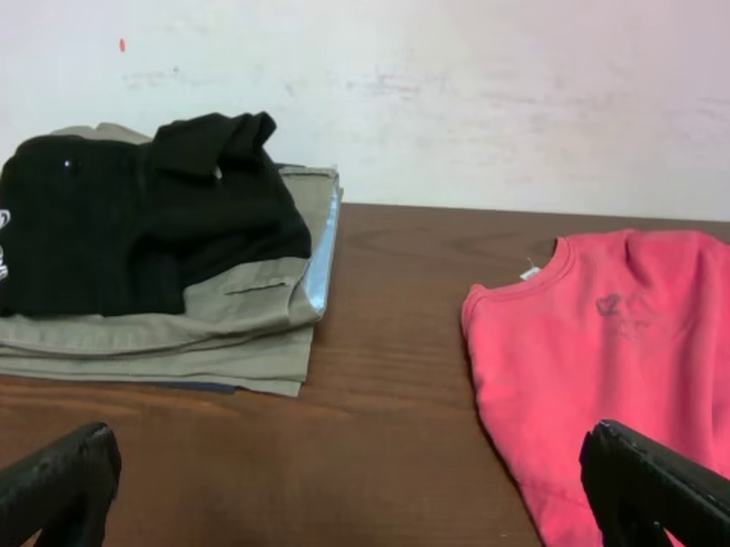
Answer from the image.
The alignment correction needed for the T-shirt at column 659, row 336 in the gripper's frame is 25.6cm to the right and 15.5cm down.
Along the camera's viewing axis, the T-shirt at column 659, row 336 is 41.0cm out.
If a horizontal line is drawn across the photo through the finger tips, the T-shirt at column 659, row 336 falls above it.
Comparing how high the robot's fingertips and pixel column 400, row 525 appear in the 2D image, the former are higher.
